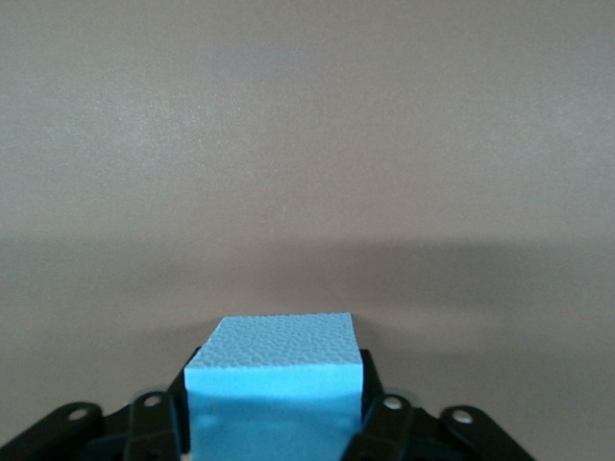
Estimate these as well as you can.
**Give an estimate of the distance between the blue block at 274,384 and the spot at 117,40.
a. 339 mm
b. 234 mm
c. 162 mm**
c. 162 mm

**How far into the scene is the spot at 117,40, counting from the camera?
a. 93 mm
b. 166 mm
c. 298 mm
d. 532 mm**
b. 166 mm

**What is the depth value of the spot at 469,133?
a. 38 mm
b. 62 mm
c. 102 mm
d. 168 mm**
d. 168 mm

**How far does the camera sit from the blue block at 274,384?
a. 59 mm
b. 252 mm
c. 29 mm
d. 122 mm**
d. 122 mm

